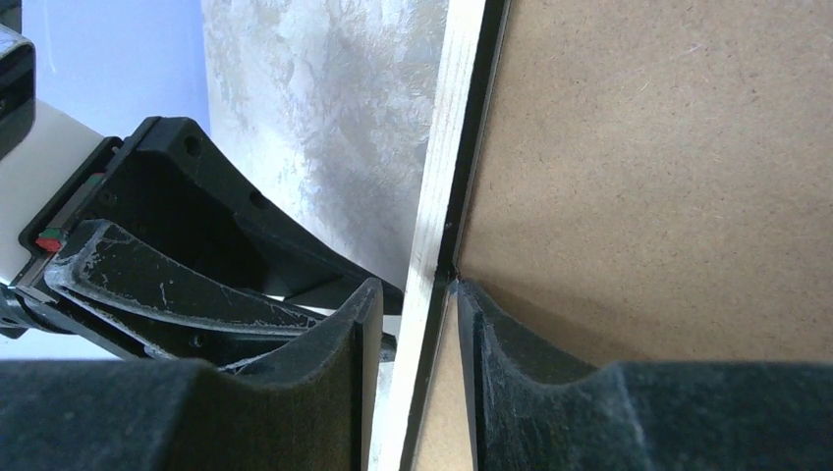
[request] Determine the left-right offset of the board near (668, 148) from the fingertips. (in mm) Number only. Count right as positive.
[reply] 58
